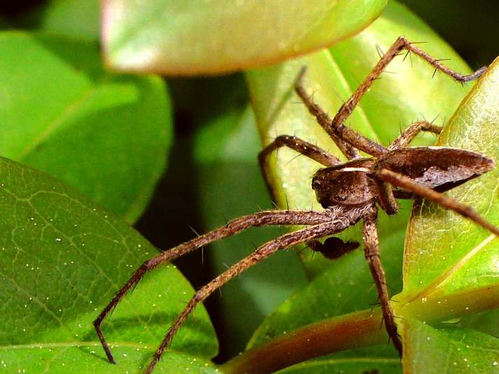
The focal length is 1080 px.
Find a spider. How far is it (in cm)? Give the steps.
Pixel: (345, 198)
Opposite edges: (96, 328), (485, 68)
Size in pixels = √((485 - 96)² + (328 - 68)²) = 468 px
Real size ≈ 2.9 cm
Distance = focal length · real size / size in pixels = 1080 · 2.9 / 468 = 6.7 cm
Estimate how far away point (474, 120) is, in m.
0.055
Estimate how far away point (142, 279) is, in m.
0.057
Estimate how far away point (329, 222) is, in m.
0.070
